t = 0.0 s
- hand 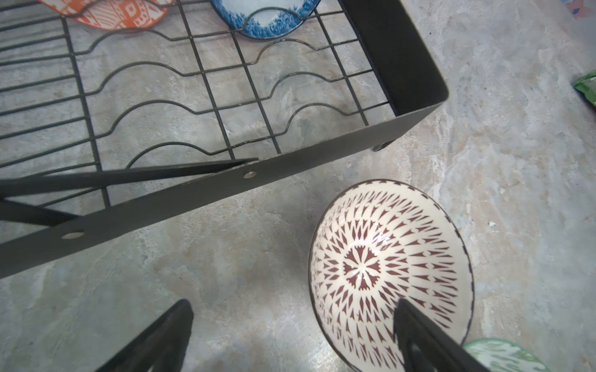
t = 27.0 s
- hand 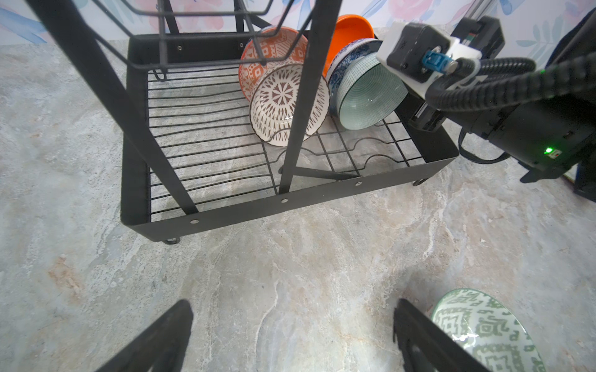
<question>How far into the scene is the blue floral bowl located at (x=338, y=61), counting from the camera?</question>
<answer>29.0 cm</answer>
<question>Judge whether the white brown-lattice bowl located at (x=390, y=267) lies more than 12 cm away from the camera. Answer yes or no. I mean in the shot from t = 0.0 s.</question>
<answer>yes</answer>
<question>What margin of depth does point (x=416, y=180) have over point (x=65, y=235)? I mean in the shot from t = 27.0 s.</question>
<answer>7.9 cm</answer>
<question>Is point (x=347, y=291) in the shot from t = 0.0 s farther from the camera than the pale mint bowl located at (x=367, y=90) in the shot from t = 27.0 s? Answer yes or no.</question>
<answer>no</answer>
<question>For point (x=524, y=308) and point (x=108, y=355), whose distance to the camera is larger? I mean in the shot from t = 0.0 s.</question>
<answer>point (x=524, y=308)</answer>
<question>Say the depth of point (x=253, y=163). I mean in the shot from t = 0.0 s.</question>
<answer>11.9 cm</answer>
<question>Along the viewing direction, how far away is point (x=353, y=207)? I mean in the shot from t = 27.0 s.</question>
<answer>31.1 cm</answer>
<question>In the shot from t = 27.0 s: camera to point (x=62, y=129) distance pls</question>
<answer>29.7 cm</answer>
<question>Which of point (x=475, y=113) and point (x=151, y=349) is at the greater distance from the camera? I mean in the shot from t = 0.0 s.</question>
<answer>point (x=475, y=113)</answer>
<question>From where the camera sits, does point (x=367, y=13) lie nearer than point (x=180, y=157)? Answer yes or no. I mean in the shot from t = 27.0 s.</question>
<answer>no</answer>
